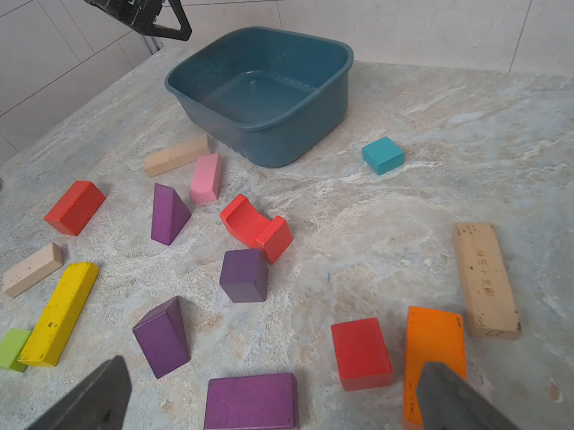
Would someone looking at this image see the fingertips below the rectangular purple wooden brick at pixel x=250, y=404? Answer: no
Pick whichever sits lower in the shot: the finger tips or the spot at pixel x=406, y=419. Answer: the spot at pixel x=406, y=419
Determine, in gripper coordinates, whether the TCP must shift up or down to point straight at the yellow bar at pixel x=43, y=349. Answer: down
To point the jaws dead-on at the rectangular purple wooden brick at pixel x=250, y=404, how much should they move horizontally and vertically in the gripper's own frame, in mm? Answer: 16 mm left, 108 mm down
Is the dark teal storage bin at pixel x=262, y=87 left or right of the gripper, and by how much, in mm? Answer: 21 mm left
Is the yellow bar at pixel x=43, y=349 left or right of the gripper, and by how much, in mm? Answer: 200 mm left
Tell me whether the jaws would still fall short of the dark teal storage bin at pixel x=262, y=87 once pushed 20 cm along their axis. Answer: yes
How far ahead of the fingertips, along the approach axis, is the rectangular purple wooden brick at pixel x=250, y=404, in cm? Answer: roughly 5.5 cm
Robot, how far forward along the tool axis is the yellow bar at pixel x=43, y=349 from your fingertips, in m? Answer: roughly 0.114 m
